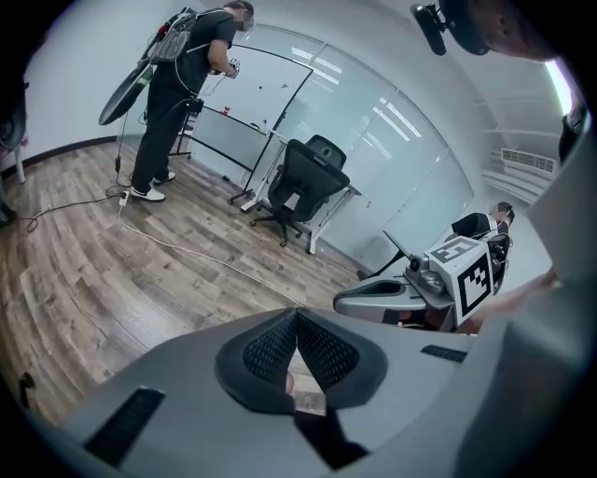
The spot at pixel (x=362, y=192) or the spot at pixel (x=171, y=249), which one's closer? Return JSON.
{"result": "spot at pixel (x=171, y=249)"}
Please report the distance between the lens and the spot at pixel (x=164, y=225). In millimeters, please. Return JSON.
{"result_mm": 821}
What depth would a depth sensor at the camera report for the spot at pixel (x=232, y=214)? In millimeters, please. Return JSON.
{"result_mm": 1386}
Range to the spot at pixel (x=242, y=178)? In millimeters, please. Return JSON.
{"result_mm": 1883}
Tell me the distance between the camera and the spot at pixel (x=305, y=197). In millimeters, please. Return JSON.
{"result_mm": 1132}
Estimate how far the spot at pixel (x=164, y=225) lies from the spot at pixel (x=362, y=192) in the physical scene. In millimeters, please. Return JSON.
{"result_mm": 1655}
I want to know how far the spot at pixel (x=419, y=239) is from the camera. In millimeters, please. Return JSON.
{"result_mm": 1902}
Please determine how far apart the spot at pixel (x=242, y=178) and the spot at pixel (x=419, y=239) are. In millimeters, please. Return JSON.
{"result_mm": 2976}
